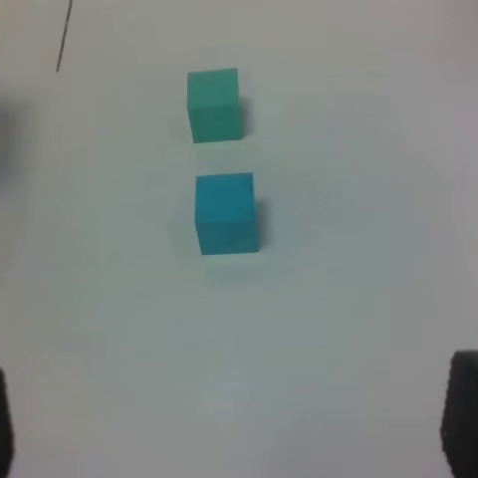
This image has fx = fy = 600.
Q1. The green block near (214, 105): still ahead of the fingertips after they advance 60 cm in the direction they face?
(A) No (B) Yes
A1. A

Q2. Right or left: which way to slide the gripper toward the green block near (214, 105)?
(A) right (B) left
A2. A

